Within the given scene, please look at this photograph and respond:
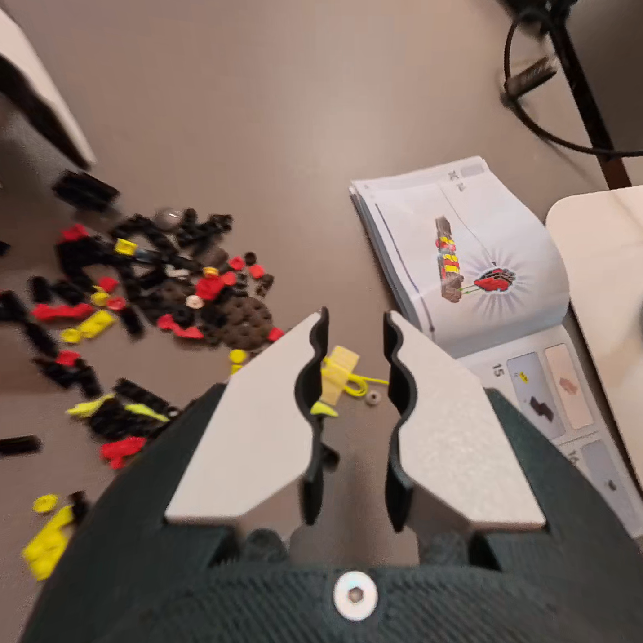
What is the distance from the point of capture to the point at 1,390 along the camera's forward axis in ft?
0.69

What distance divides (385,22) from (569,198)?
19.8 centimetres

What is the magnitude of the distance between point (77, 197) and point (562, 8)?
14.64 inches

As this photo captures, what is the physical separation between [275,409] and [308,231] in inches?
6.92

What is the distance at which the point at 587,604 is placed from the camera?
4.6 cm

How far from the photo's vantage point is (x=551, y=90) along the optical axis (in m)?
0.28

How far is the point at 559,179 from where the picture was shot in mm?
262

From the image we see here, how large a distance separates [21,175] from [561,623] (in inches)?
12.59

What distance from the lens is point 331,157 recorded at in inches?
10.23

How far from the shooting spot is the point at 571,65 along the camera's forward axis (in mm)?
295

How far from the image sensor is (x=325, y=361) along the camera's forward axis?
21.7 cm

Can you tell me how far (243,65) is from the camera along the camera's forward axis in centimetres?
27.8

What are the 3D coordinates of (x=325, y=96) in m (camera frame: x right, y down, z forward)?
(0.006, -0.161, 0.274)

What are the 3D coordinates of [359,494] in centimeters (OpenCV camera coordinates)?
(2.3, 9.9, 19.7)

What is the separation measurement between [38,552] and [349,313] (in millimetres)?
200

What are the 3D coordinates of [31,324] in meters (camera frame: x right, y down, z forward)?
(-0.156, 0.003, 0.217)

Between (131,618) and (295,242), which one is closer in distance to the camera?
(131,618)

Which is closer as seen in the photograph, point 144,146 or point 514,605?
point 514,605

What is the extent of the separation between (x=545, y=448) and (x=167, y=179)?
25.8cm

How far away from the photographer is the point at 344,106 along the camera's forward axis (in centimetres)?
27.2

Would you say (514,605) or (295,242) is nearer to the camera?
(514,605)
